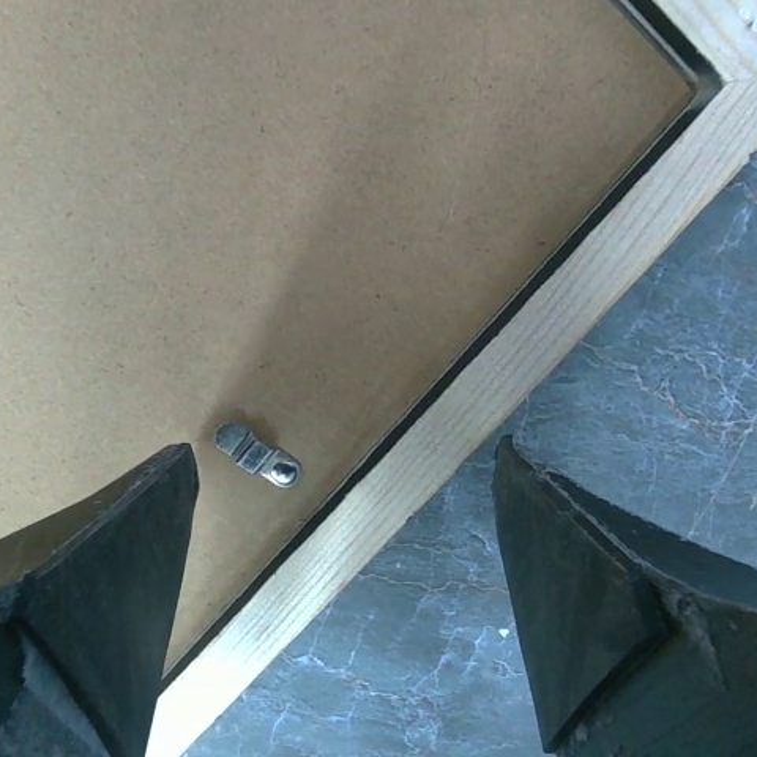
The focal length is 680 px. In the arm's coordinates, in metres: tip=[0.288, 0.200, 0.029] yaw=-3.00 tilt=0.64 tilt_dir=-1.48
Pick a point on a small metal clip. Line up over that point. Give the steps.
Small metal clip: at (257, 458)
Spot straight below the gripper: (340, 437)
Offset right in the image ≈ -0.020 m
Offset up in the image ≈ -0.003 m
Image right, in the arm's axes = (cos(yaw), sin(yaw)) = (cos(-3.00), sin(-3.00)) = (-0.990, -0.141)
Image up, in the arm's axes = (-sin(yaw), cos(yaw)) = (0.141, -0.990)
Move = offset right × image right + offset up × image up = -0.020 × (-0.990, -0.141) + (-0.003) × (0.141, -0.990) = (0.019, 0.006) m
Goal = tip + move = (0.288, 0.200) + (0.019, 0.006) = (0.307, 0.206) m
Length of the move = √(0.019² + 0.006²) = 0.01992 m
Lined up already (within 0.02 m)? 0.01992 < 0.02, so yes
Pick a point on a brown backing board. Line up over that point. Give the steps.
Brown backing board: at (95, 227)
Spot straight below the gripper: (340, 437)
Offset right in the image ≈ -0.054 m
Offset up in the image ≈ 0.049 m
Image right, in the arm's axes = (cos(yaw), sin(yaw)) = (cos(-3.00), sin(-3.00)) = (-0.990, -0.141)
Image up, in the arm's axes = (-sin(yaw), cos(yaw)) = (0.141, -0.990)
Move = offset right × image right + offset up × image up = -0.054 × (-0.990, -0.141) + 0.049 × (0.141, -0.990) = (0.060, -0.041) m
Goal = tip + move = (0.288, 0.200) + (0.060, -0.041) = (0.348, 0.159) m
Length of the move = √(0.060² + (-0.041)²) = 0.073 m
Lined up already (within 0.02 m)? 0.073 ≥ 0.02, so no
